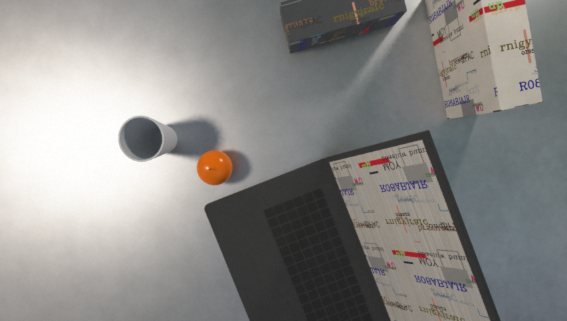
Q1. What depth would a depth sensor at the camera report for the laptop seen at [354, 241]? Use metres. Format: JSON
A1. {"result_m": 0.624}

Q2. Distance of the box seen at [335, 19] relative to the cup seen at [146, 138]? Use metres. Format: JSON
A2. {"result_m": 0.383}

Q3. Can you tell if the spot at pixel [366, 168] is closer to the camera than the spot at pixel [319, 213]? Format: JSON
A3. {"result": true}

